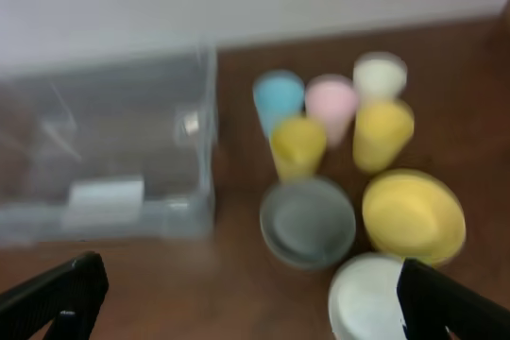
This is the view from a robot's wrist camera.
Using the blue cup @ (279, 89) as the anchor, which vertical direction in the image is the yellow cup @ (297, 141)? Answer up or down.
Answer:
down
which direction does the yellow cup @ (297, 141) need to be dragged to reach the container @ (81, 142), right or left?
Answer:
left
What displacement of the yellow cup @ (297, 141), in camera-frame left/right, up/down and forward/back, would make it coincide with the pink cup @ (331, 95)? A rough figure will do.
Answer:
56 mm to the right, 72 mm up, 30 mm forward
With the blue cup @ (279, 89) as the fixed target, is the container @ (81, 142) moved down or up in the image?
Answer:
up
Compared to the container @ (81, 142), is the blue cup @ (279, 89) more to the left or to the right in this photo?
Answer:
right
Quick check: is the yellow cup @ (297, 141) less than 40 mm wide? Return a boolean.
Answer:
false
